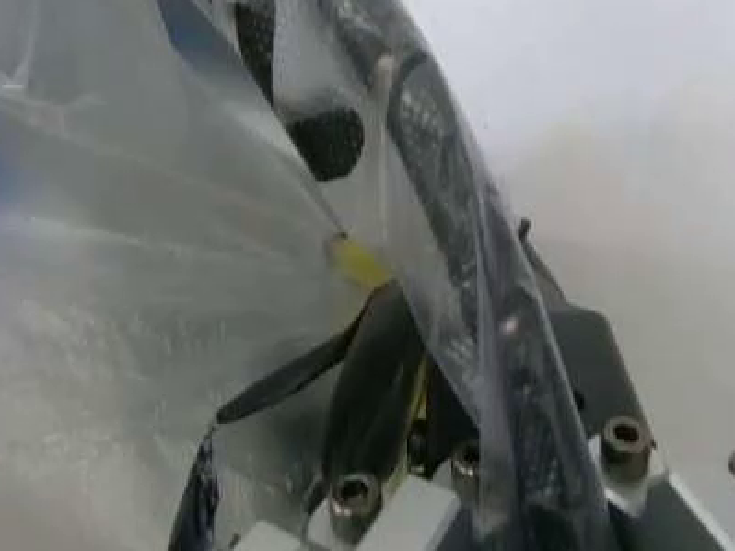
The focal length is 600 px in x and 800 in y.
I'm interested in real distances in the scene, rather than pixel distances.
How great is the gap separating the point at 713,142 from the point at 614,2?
0.087 m

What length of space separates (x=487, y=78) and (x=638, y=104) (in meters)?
0.090

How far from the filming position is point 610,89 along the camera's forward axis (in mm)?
337

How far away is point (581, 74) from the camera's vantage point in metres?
0.339

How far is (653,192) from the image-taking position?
0.350 metres

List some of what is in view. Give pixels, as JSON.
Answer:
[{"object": "black mesh trash bin", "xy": [411, 163]}]

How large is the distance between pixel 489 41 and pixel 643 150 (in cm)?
10.5

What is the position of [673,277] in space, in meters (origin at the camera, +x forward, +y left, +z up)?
(0.364, -0.197, -0.001)

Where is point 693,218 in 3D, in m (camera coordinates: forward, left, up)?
(0.348, -0.202, 0.027)

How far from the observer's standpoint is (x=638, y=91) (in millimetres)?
334

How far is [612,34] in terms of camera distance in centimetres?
32.8

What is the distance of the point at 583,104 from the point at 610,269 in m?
0.084

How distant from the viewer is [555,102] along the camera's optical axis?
34.7 centimetres

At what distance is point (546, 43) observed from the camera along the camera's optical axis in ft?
1.109

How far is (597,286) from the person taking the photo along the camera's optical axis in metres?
0.378
